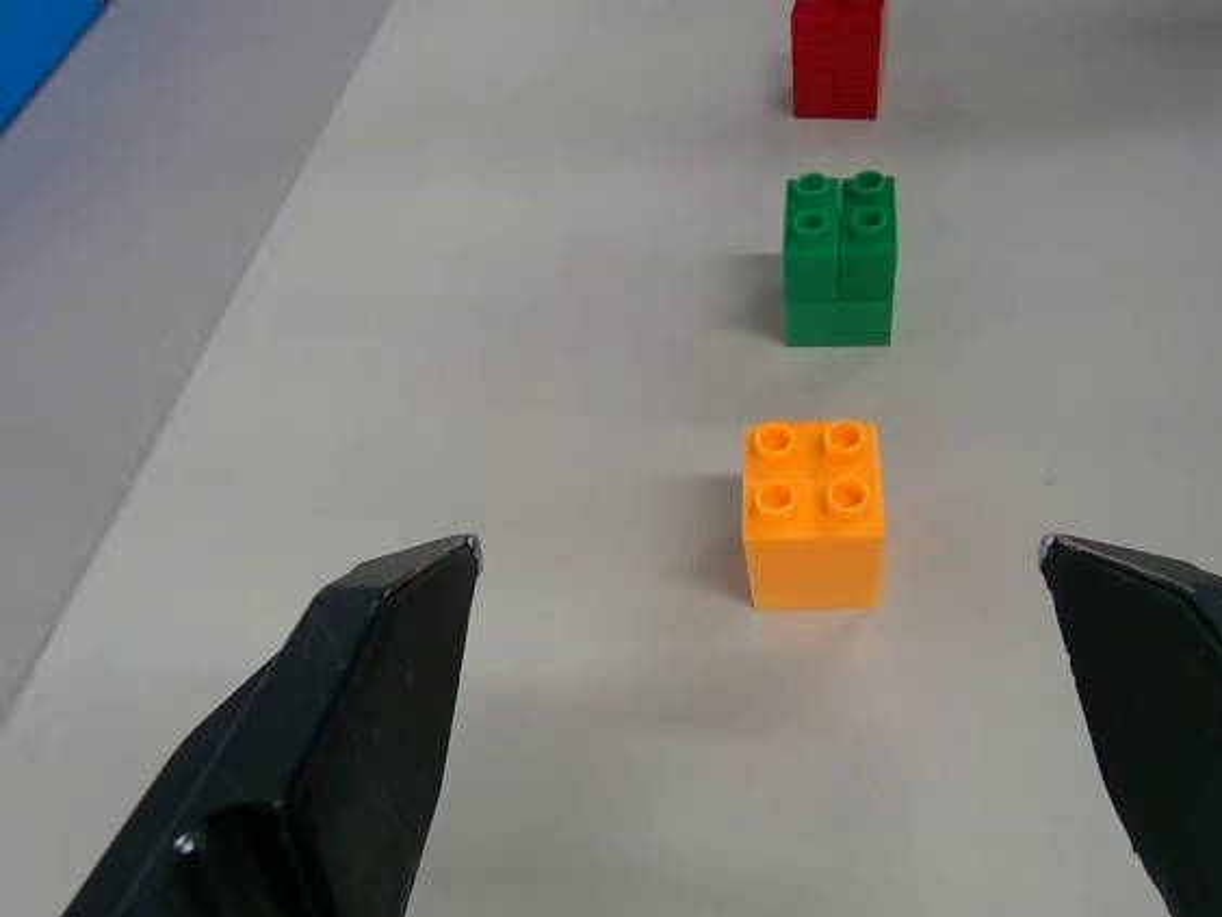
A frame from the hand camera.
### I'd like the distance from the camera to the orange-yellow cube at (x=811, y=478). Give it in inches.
7.6 in

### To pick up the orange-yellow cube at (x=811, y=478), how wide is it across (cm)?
3.0 cm

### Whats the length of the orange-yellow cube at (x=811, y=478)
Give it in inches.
1.8 in

